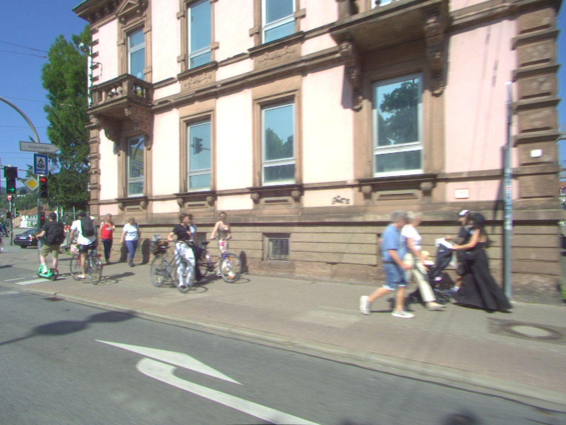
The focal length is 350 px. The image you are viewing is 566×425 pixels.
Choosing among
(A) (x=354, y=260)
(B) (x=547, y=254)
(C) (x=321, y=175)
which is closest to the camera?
(B) (x=547, y=254)

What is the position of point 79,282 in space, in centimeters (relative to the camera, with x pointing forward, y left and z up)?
(868, 526, -174)

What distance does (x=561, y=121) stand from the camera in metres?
6.91

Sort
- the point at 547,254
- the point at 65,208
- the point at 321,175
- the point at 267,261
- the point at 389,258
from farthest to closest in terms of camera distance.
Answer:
1. the point at 65,208
2. the point at 267,261
3. the point at 321,175
4. the point at 547,254
5. the point at 389,258

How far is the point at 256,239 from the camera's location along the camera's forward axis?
10.0 meters

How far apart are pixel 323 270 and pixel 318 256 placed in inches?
13.9

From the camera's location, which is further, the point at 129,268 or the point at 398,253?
the point at 129,268

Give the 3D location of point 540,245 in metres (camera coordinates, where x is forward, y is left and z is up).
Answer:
(6.78, -4.85, -0.61)

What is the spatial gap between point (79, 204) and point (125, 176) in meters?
7.50

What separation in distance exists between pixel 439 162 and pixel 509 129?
4.68ft

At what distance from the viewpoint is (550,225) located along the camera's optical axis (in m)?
6.76

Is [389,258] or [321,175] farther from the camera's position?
[321,175]

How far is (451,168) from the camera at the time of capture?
7690mm

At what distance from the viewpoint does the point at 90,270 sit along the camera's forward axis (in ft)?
28.2

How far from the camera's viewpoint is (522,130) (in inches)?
277

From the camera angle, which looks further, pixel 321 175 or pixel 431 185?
pixel 321 175

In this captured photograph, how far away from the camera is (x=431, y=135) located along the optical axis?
7.83m

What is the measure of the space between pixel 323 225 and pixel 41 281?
766 centimetres

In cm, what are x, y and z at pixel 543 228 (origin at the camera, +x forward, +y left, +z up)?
(678, -490, -30)

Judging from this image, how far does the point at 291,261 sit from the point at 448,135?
4800 millimetres

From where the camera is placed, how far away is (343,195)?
8868 millimetres

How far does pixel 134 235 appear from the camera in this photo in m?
11.8

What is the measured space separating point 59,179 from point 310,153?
1530 cm
